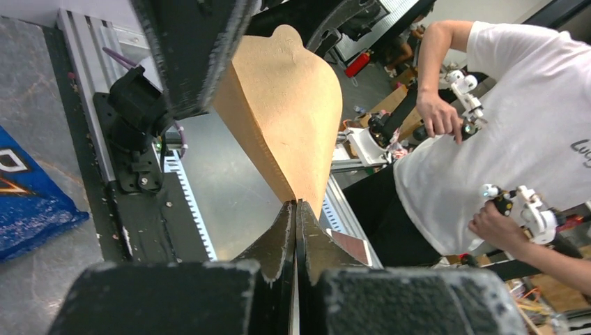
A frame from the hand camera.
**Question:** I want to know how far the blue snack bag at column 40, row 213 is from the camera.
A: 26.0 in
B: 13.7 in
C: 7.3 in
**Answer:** B

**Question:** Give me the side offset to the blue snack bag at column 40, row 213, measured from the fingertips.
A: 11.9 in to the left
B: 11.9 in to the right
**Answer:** A

